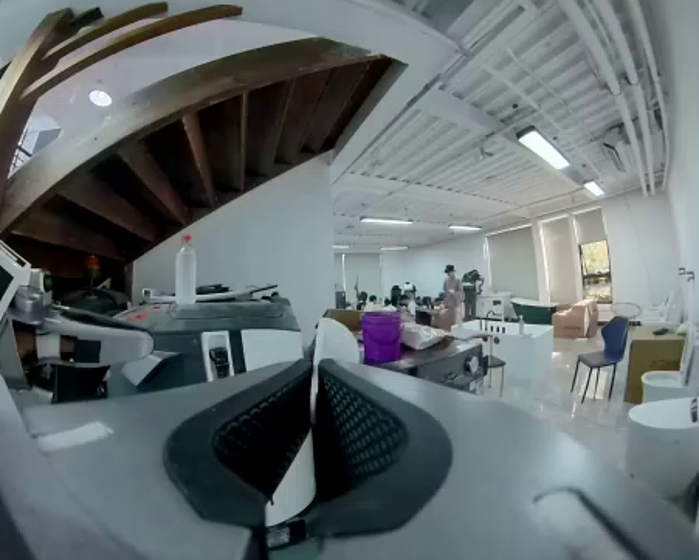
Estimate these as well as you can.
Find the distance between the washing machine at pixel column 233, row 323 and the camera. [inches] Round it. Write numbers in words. Twenty-five inches
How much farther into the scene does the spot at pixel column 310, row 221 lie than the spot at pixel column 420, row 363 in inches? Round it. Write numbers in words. Fifty-two inches
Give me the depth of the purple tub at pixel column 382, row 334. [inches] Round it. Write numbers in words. Thirty-four inches
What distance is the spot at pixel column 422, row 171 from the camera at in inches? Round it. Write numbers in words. One hundred eighteen inches
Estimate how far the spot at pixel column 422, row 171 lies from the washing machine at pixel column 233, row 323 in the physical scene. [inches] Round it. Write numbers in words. One hundred twenty-five inches
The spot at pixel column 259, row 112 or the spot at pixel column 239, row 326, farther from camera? The spot at pixel column 259, row 112
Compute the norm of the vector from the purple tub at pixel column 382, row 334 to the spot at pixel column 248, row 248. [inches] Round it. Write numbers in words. Fifty-seven inches
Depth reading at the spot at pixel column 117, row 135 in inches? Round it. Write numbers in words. Eighteen inches
